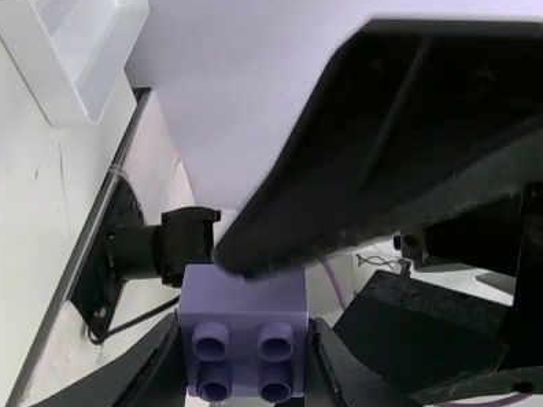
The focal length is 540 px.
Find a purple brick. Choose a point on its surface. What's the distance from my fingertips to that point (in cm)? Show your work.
Where the fingertips would meet: pixel (245, 323), depth ~ 14.9 cm
Purple brick: pixel (246, 328), depth ~ 12.8 cm
Ahead = object depth - fingertip depth = 12.8 - 14.9 = -2.1 cm
Right of the fingertips ~ 0.1 cm
Down from the fingertips ~ -0.1 cm
Distance = sqrt(ahead**2 + right**2 + down**2) = sqrt((-2.1)**2 + 0.1**2 + (-0.1)**2) = 2.1 cm
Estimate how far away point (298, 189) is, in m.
0.124
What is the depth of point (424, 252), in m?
0.198
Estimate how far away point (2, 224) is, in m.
0.448
